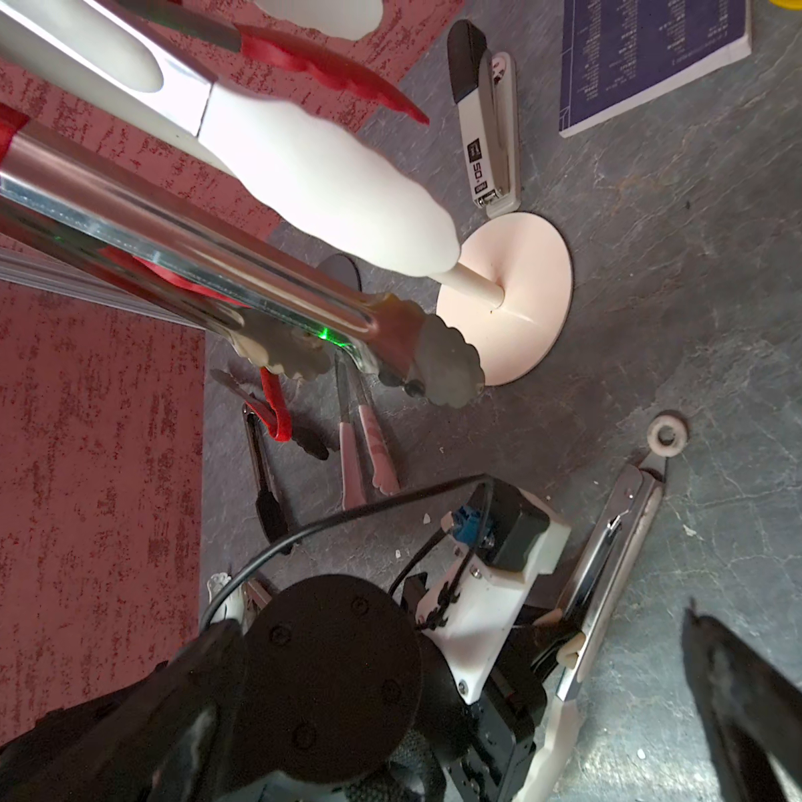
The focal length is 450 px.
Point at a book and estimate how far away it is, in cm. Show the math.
Location: (639, 48)
Edges: (562, 68), (718, 68)
Apparent size = 718 - 562 = 156 px
True size ~ 11.9 cm
Distance from the camera = focal length * true size / apparent size = 450 * 11.9 / 156 = 34.3 cm
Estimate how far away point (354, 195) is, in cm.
14.9
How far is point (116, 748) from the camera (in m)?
0.064
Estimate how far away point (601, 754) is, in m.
0.281
